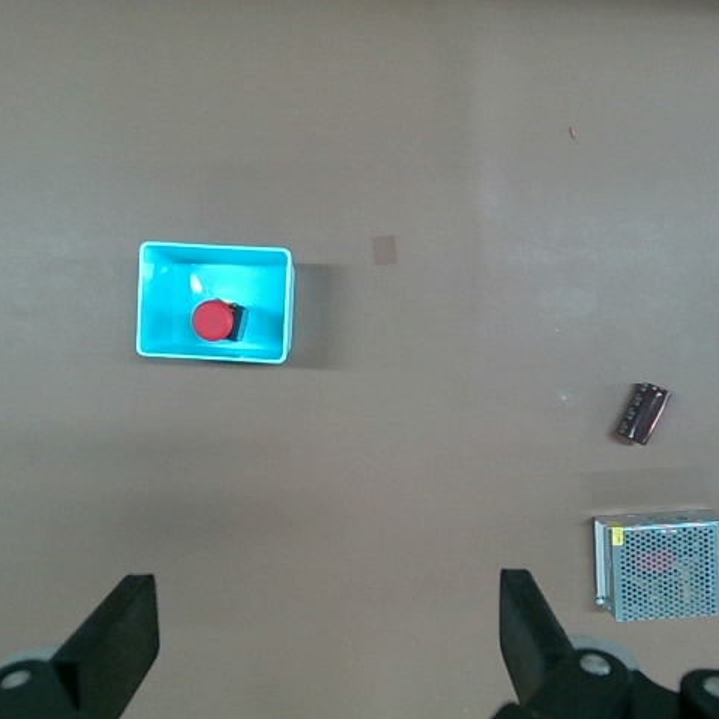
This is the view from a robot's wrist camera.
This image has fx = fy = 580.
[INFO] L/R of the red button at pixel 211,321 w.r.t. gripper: left
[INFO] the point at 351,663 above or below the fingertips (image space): below
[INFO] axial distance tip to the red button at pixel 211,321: 14.9 in
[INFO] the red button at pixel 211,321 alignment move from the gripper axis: left 5.3 in; up 2.8 in
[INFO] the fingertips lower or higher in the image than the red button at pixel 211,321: lower
